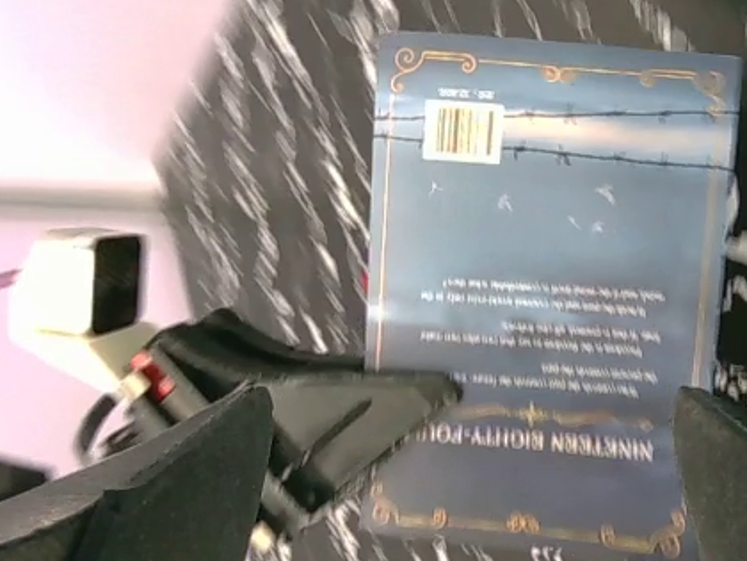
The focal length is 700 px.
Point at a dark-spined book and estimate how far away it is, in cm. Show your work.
Location: (552, 178)
Endpoints: (520, 545), (561, 43)
Size in the image = √((561 - 520)² + (545 - 43)²) = 504 px
Actual size ≈ 20.6 cm
Depth = focal length · actual size / size in the image = 700 · 20.6 / 504 = 28.6 cm
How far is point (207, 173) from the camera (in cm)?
84.3
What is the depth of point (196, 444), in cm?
11.0
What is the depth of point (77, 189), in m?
0.957
